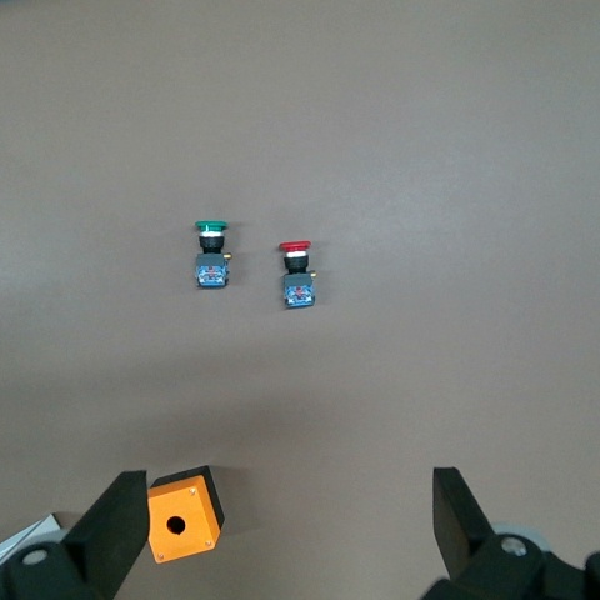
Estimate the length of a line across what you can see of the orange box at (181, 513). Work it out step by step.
Physical size ≈ 9.7 cm
Edges: (171, 475), (193, 554)
Size in pixels = √((193 - 171)² + (554 - 475)²) = 82 px
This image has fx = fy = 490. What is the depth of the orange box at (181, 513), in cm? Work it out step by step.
Distance = focal length · physical size / size in pixels = 490 · 9.7 / 82 = 58.0 cm
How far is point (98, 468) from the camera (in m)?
0.618
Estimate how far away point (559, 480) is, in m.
0.619
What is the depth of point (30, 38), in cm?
58.1
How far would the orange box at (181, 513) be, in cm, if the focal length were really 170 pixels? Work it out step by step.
Distance = focal length · physical size / size in pixels = 170 · 9.7 / 82 = 20.1 cm
